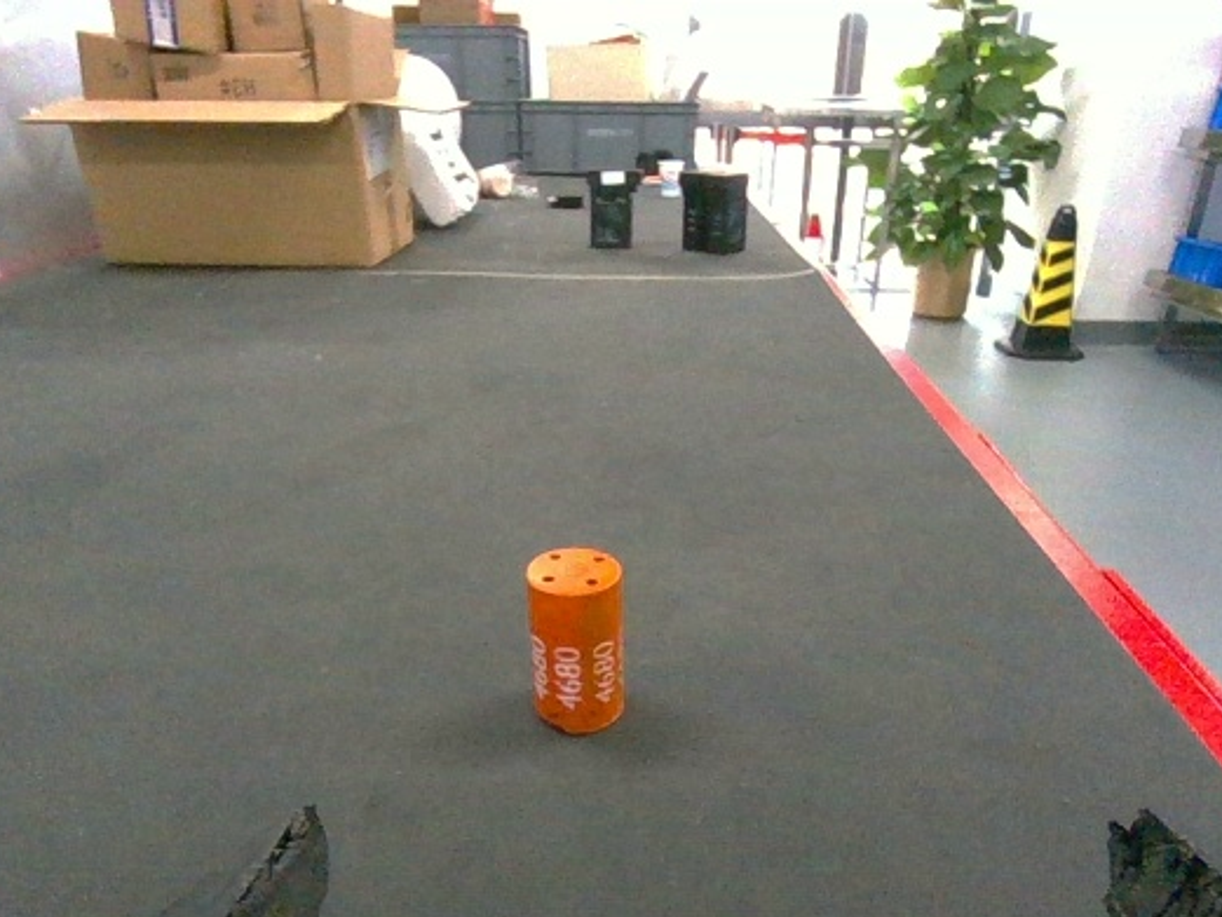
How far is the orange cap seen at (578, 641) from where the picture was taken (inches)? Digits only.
16.7
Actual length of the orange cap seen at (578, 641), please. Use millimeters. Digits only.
89
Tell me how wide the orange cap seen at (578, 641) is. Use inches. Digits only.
1.7
